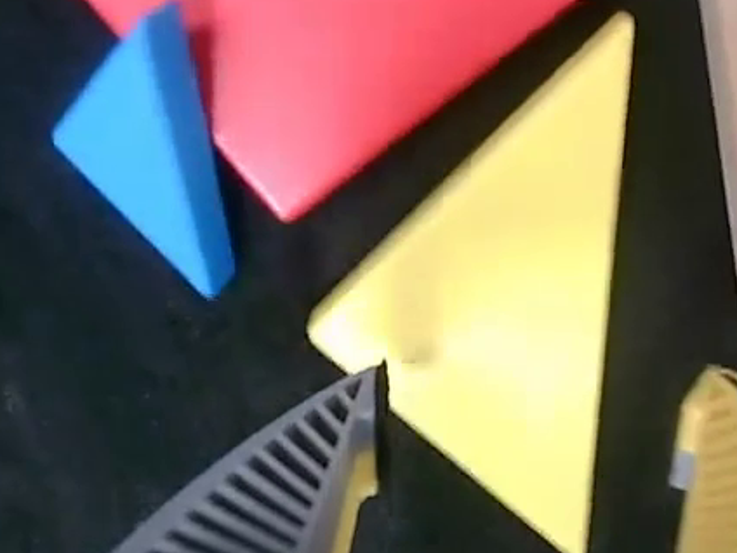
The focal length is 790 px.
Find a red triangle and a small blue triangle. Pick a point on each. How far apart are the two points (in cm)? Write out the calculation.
Red triangle: at (324, 2), depth ≈ 10.9 cm
Small blue triangle: at (148, 150), depth ≈ 11.2 cm
Offset across the image ≈ 3.2 cm
Depth offset = 11.2 - 10.9 = 0.3 cm
Distance = √(offset across the image² + depth offset²) = √(3.2² + 0.3²) = 3.2 cm
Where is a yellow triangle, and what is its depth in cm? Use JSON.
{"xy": [494, 315], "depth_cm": 12.9}
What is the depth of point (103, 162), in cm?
11.7
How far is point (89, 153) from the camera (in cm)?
11.7
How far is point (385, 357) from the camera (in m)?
0.131
